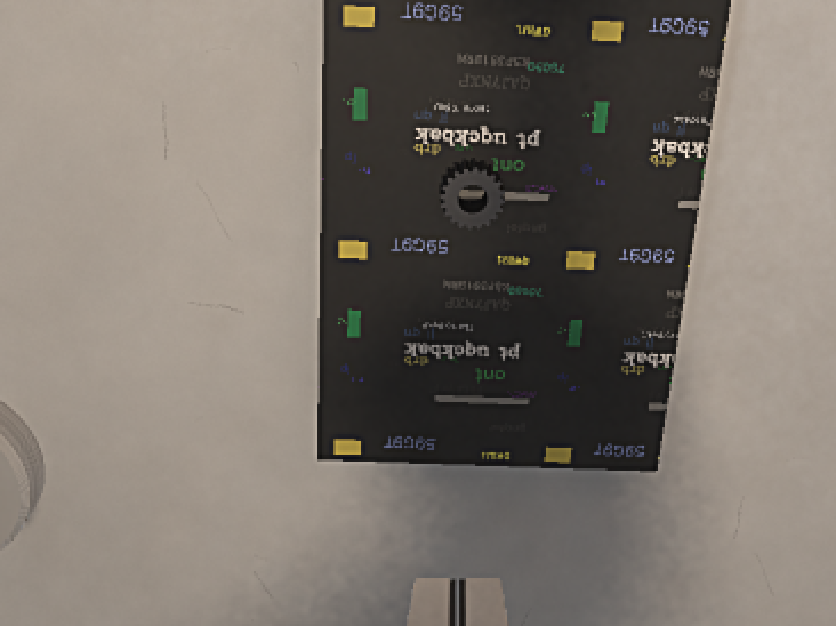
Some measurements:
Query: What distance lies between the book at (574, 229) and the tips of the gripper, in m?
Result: 0.251 meters
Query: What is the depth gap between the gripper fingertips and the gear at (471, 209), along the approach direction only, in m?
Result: 0.234 meters
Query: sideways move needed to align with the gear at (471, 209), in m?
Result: Right: 0.004 meters
